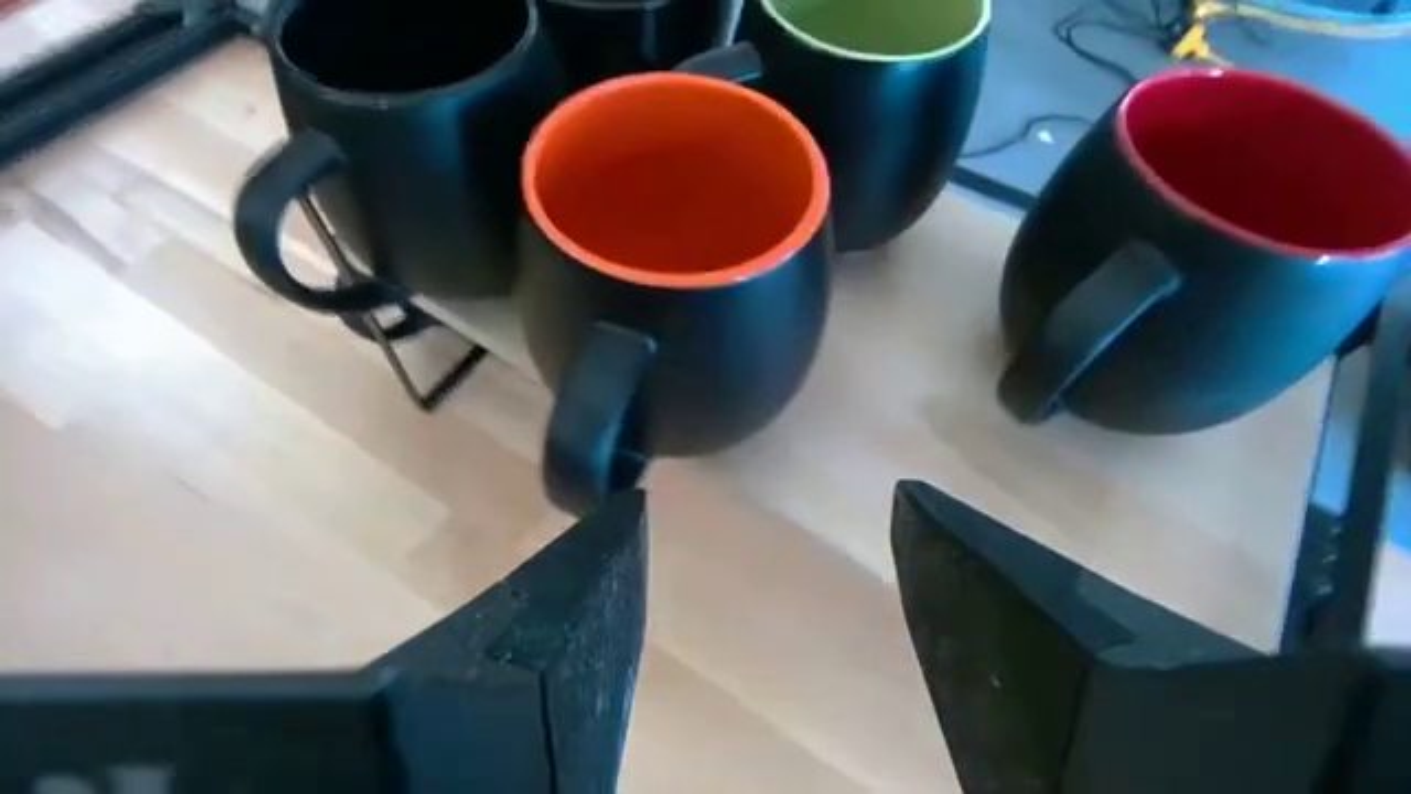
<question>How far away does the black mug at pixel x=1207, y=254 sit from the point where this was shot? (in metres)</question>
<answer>0.198 metres</answer>
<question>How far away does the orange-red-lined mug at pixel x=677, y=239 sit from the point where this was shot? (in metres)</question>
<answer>0.246 metres</answer>
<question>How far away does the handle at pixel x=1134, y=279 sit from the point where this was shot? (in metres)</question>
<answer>0.202 metres</answer>
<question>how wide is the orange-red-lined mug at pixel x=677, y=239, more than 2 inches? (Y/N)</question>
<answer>Y</answer>
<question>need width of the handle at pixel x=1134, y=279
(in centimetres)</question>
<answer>1.8 centimetres</answer>
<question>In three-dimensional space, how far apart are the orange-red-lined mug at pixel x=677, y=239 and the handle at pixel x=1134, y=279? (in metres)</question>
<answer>0.138 metres</answer>
